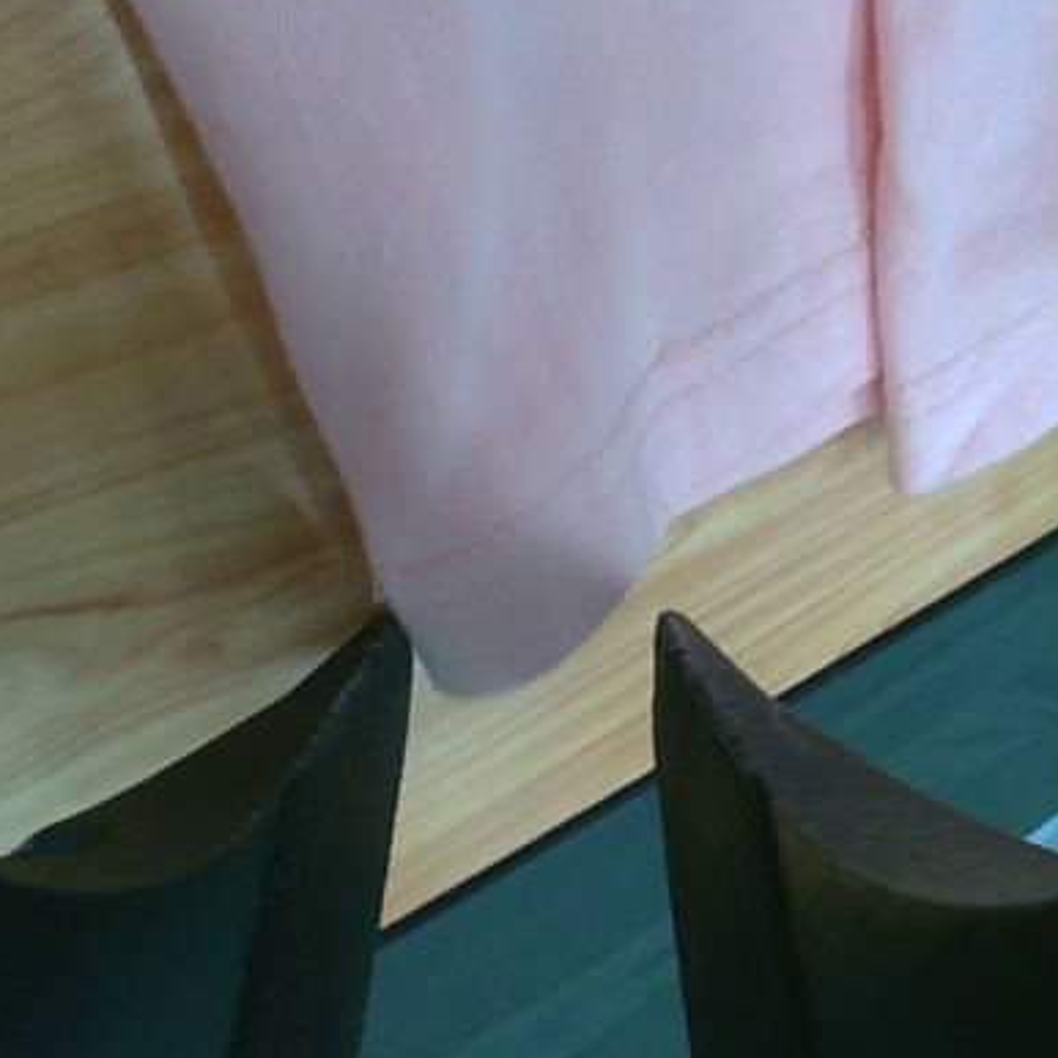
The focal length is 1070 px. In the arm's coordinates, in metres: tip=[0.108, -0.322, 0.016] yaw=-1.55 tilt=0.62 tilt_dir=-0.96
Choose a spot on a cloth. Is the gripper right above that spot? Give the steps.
Cloth: pixel (645, 157)
Where the gripper would land: (525, 648)
Offset right in the picture ≈ 0.019 m
Offset up in the picture ≈ 0.064 m
Picture right, in the arm's axes = (cos(yaw), sin(yaw)) = (cos(-1.55), sin(-1.55)) = (0.021, -1.000)
Picture up, in the arm's axes = (-sin(yaw), cos(yaw)) = (1.000, 0.021)
Move = offset right × picture right + offset up × picture up = 0.019 × (0.021, -1.000) + 0.064 × (1.000, 0.021) = (0.064, -0.018) m
Target = tip + move = (0.108, -0.322) + (0.064, -0.018) = (0.172, -0.340) m
Length of the move = √(0.064² + (-0.018)²) = 0.066 m
Lined up (within 0.02 m)? 0.066 ≥ 0.02, so no
